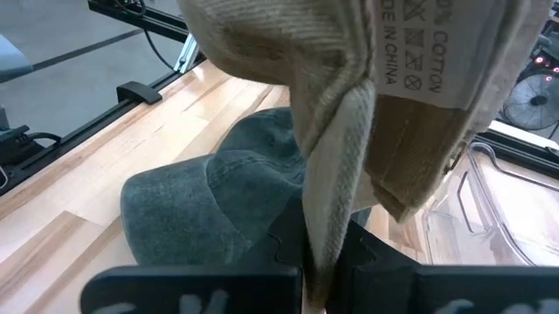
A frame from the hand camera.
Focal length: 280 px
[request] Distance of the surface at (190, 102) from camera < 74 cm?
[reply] yes
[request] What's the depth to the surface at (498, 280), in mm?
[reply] 36 mm
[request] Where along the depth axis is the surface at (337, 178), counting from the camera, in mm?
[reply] 65 mm
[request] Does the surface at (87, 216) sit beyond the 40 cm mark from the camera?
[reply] no
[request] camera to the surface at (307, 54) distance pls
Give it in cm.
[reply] 6.4 cm
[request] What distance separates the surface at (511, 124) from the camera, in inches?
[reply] 109.6 in
